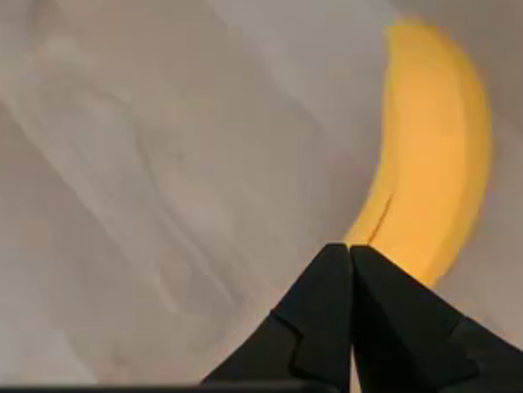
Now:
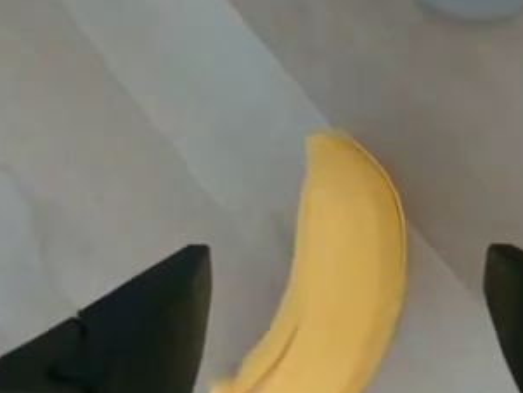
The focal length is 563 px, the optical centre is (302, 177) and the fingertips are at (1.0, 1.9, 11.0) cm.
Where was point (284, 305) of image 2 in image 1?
[378, 180]
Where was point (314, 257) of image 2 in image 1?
[403, 131]
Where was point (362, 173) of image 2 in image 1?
[441, 49]
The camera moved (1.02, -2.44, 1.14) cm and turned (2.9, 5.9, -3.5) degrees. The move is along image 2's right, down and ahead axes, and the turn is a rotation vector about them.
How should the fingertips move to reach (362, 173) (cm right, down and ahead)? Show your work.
In image 1: (441, 49)
Lens distortion: small
With the camera's turn undone = (441, 49) rotated by (-2.9, -5.9, 3.5) degrees = (386, 88)
Shift in y = 88 − 173 = -85 px
Pixels from centre = 88 − 177 = -89 px
Depth = (focal length × move down − pixels from centre × move ahead) ÷ shift = (563 × (-2.44) − (-89) × 1.14) ÷ (-85) = (-1373.72 − (-101.46)) ÷ (-85) = -1272.26 ÷ (-85) = 15.0 cm
Right of the camera = (x − centre x) × depth ÷ focal length = (362 − 302) × 15.0 ÷ 563 = 1.6 cm
Down from the camera = (y − centre y) × depth ÷ focal length = (173 − 177) × 15.0 ÷ 563 = -0.1 cm
Offset = (right, down, depth) − fingertips = (1.6, -0.1, 15.0) − (1.0, 1.9, 11.0) = (0.6, -2.0, 4.0) cm
Would the fingertips close on that exact spot? no
